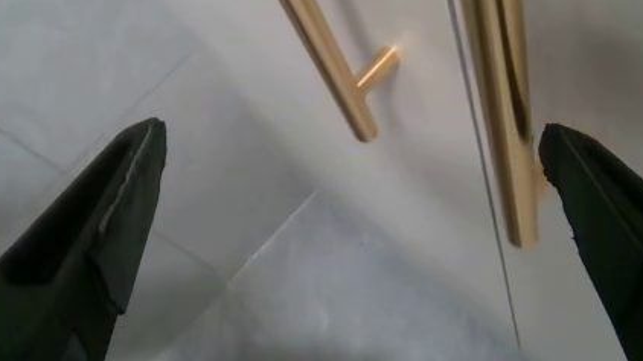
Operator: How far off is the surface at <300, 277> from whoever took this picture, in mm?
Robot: 852 mm.
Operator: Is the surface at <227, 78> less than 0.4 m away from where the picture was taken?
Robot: No.
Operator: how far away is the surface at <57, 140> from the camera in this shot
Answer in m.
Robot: 0.571 m.
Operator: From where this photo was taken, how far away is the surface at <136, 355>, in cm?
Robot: 82.4 cm.
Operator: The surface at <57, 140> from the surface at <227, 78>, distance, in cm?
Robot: 21.6 cm.
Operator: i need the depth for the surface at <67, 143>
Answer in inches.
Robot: 22.8 in.
